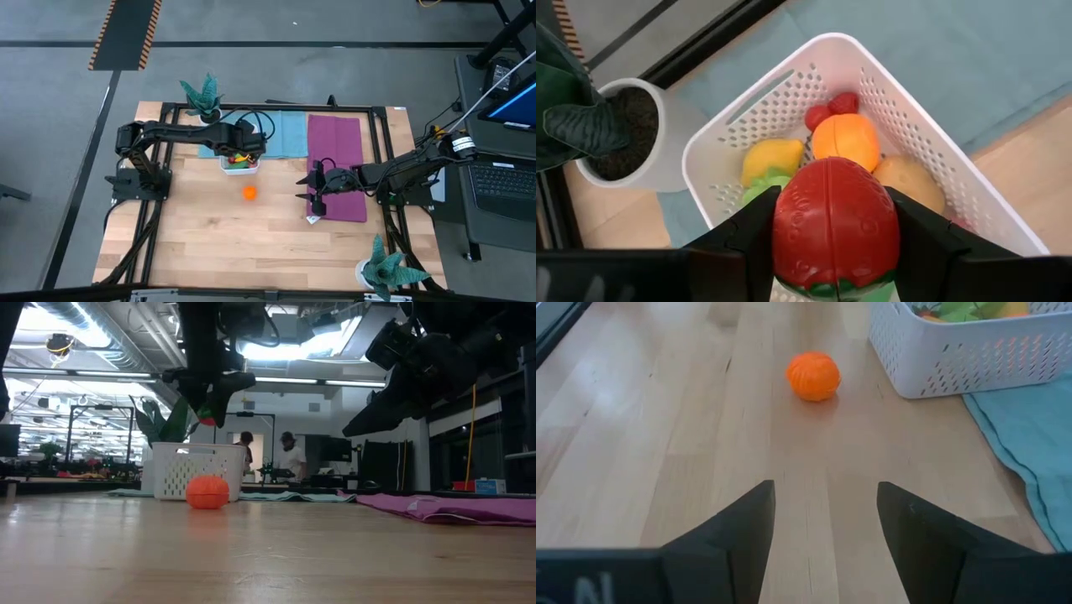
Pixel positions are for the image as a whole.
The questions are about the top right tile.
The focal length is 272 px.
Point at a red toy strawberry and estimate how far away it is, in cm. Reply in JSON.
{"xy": [835, 225], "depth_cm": 7.1}
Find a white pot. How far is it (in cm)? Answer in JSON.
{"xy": [631, 134], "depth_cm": 21.9}
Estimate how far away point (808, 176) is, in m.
0.09
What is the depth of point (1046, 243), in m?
0.20
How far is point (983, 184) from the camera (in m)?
0.14
